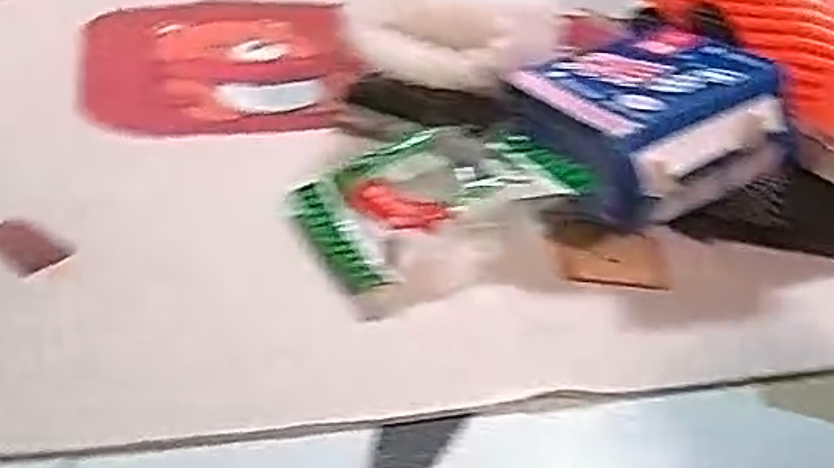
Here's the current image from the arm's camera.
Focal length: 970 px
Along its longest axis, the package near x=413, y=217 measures 8.6 cm.
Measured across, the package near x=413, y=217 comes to 5.6 cm.
